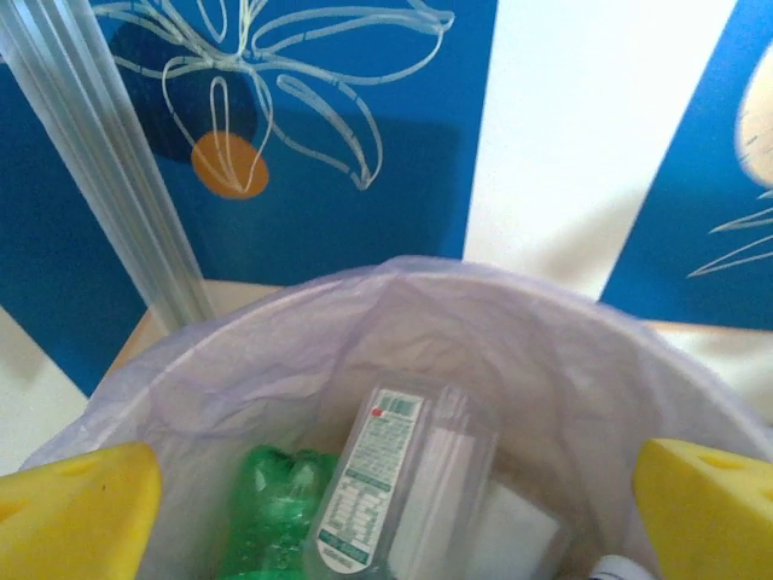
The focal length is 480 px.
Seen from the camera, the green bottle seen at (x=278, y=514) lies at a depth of 9.0 in.
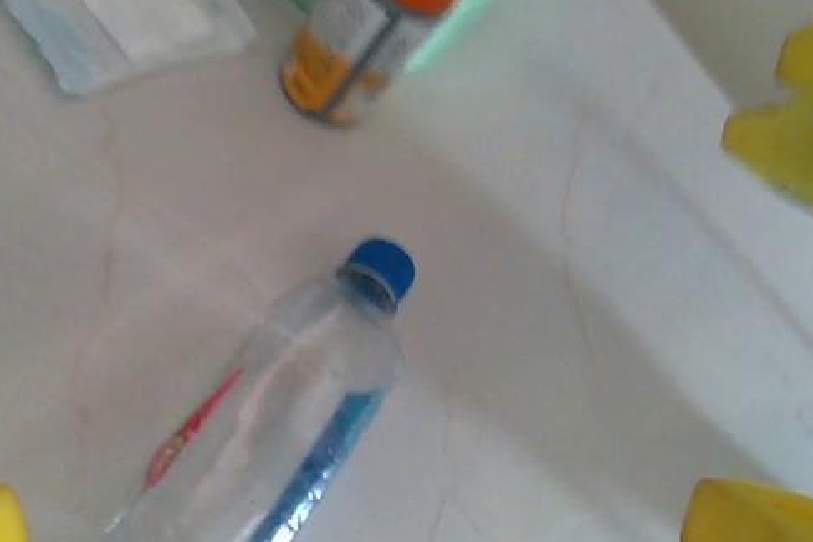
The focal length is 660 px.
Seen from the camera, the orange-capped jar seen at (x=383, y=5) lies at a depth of 10.7 in.
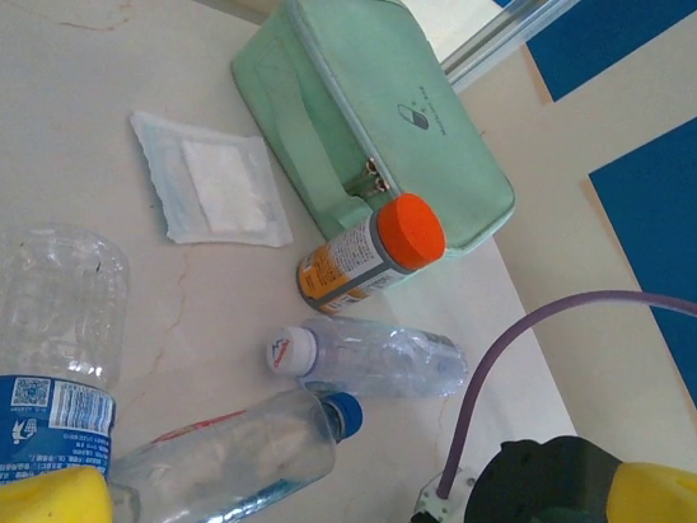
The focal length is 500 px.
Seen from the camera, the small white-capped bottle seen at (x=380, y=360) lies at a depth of 13.9 in.
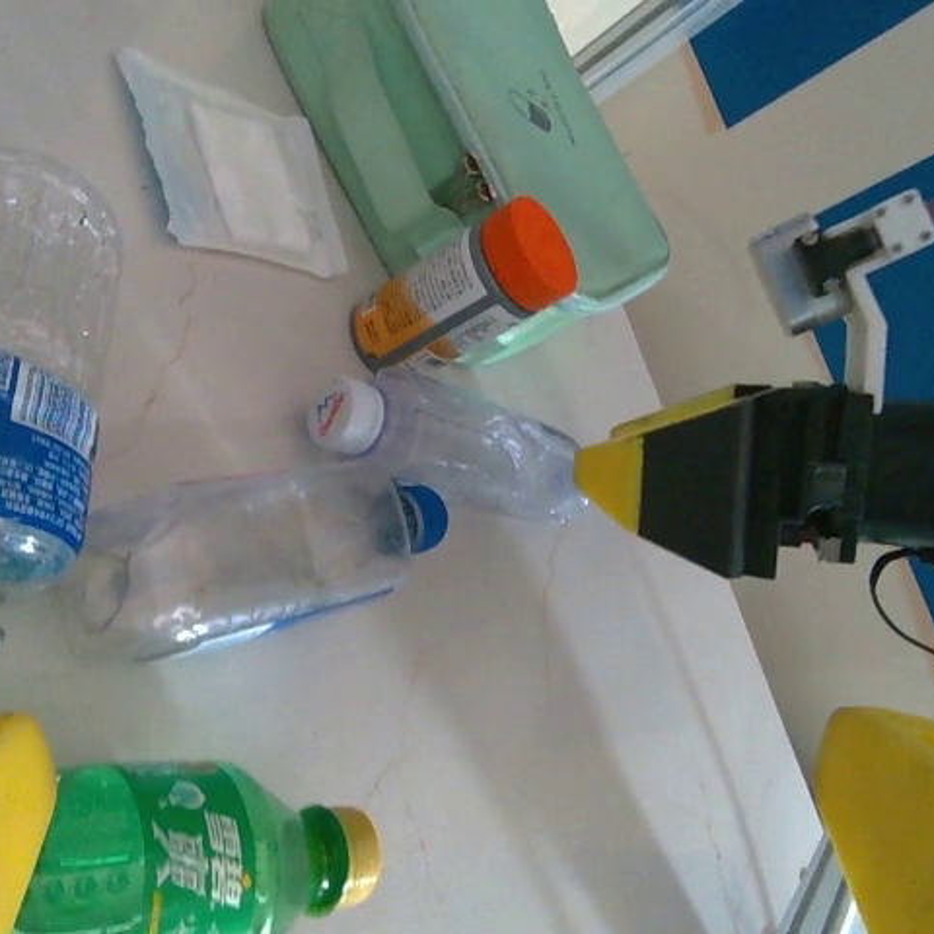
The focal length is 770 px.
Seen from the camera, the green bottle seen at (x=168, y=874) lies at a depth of 7.1 in.
